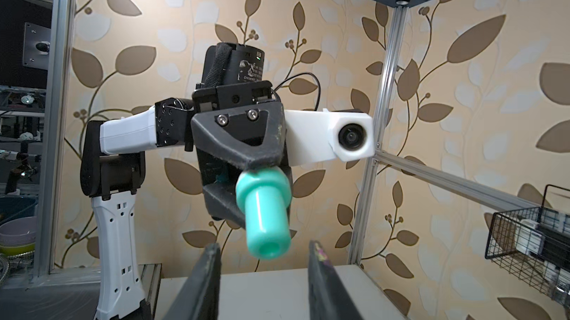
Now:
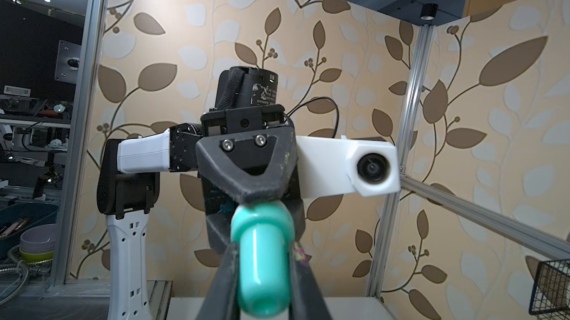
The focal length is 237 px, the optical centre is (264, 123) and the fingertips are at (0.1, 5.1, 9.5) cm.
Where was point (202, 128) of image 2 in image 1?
[192, 104]
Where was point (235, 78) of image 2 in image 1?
[222, 54]
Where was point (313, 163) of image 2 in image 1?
[299, 135]
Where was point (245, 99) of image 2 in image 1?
[232, 76]
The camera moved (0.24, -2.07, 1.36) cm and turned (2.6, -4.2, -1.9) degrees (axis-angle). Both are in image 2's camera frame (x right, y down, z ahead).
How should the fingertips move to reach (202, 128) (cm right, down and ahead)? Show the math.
In image 1: (192, 104)
Lens distortion: small, but non-square pixels can throw off triangulation
Estimated depth ≈ 19.5 cm
Right of the camera = (x − centre x) × depth / focal length = (202 − 264) × 19.5 / 237 = -5.1 cm
Down from the camera = (y − centre y) × depth / focal length = (128 − 123) × 19.5 / 237 = 0.4 cm
From the fingertips = (right, down, depth) − fingertips = (-5.1, 0.4, 19.5) − (0.1, 5.1, 9.5) = (-5.2, -4.7, 10.0) cm
Between the fingers? no
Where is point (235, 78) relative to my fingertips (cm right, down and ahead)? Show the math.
In image 1: (222, 54)
Lens distortion: small, but non-square pixels can throw off triangulation
Estimated depth ≈ 26.5 cm
Right of the camera ≈ -3.2 cm
Down from the camera ≈ -4.7 cm
From the fingertips = (right, down, depth) − fingertips = (-3.2, -4.7, 26.5) − (0.1, 5.1, 9.5) = (-3.3, -9.8, 17.0) cm
Between the fingers? no
